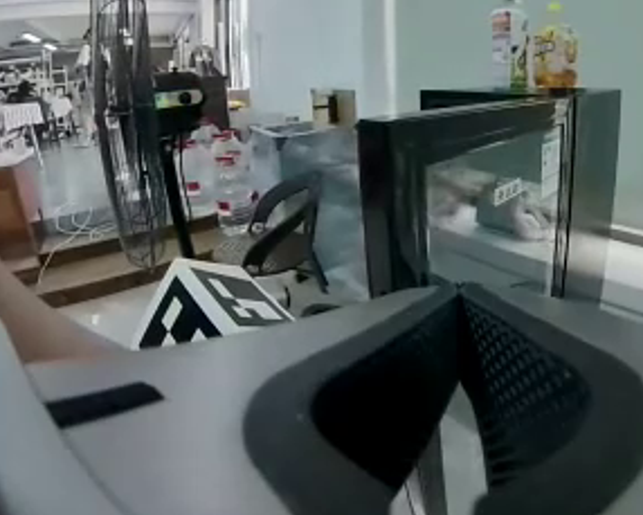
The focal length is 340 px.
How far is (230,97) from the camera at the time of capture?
4107 mm

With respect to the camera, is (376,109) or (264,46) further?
(264,46)

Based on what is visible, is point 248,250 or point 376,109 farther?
point 376,109

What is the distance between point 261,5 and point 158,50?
13.882 ft

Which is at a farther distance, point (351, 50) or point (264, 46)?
point (264, 46)

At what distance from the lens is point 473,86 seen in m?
1.329

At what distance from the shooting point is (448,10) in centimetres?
126.8

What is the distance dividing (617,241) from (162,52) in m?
7.545

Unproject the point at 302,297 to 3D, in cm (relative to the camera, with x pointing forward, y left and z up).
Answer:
(196.5, 10.1, -21.1)

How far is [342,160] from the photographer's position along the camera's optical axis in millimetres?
1906

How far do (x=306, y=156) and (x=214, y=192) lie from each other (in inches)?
34.46

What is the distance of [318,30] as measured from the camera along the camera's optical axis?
202.3 centimetres

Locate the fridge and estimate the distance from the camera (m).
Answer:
(592,165), 0.509 m

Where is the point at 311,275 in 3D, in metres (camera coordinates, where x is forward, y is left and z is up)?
(2.078, 0.057, -0.100)

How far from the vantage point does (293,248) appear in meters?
1.488

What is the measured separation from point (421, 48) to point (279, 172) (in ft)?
3.288

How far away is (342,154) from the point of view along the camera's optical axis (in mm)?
1888

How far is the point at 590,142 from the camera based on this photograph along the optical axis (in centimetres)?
47.5
